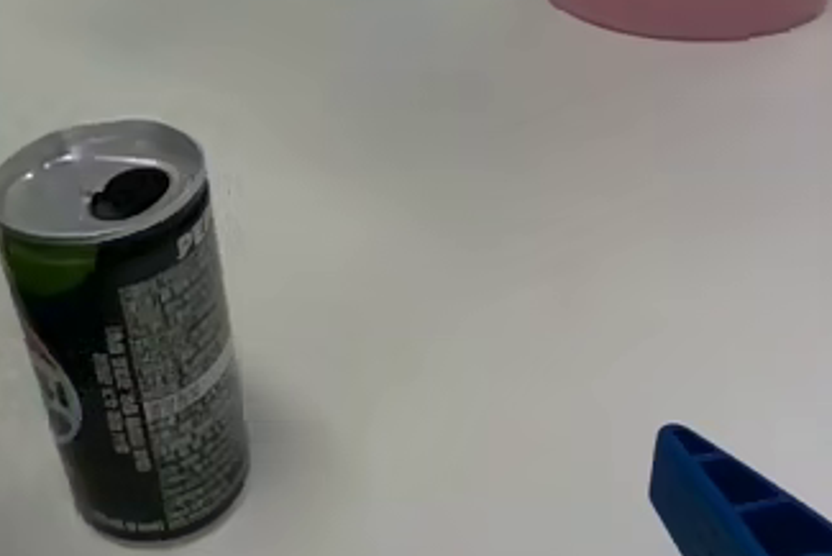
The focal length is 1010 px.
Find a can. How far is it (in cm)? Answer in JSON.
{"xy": [129, 334], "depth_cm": 23.2}
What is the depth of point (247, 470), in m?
0.29
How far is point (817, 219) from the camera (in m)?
0.37
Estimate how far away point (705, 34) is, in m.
0.49
